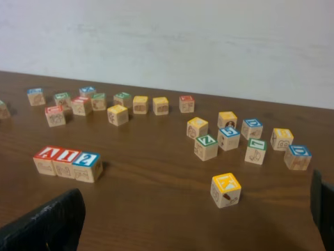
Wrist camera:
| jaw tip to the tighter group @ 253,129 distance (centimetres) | 35.5 |
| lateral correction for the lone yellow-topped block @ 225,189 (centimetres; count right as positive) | 4.0 |
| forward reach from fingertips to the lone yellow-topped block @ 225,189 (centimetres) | 15.7 |
